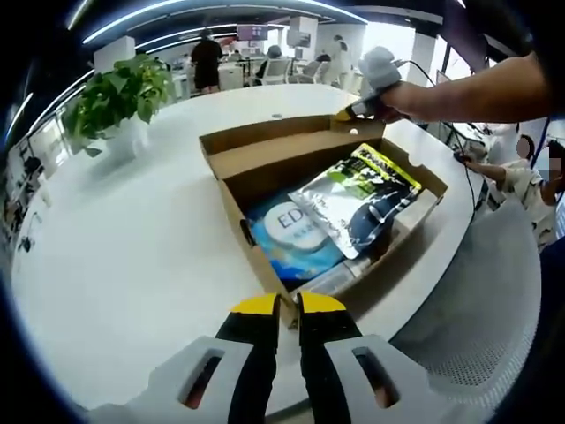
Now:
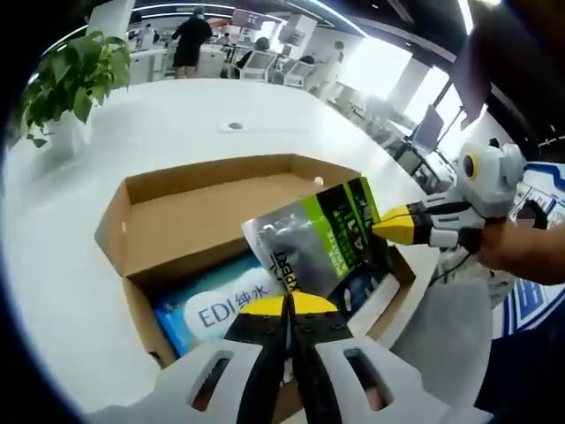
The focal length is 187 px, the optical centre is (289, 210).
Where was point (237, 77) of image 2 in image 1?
[261, 85]
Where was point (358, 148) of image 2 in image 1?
hidden
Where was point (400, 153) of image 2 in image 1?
[427, 124]
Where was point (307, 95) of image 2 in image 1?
[330, 88]
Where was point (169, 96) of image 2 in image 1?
[210, 106]
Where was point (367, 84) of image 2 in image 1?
hidden
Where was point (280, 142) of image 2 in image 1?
hidden
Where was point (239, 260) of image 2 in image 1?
[305, 180]
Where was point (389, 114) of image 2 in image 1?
hidden
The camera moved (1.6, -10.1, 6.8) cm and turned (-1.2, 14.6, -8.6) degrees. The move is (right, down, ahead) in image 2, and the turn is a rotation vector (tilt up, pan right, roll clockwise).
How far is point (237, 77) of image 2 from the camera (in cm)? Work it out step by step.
Match in image 1: (261, 85)
Lens distortion: too large to triangulate
Depth by eye ≈ 203.0 cm
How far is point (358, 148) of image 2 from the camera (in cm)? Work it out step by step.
Match in image 1: hidden, so can't triangulate
Depth by eye ≈ 65.7 cm
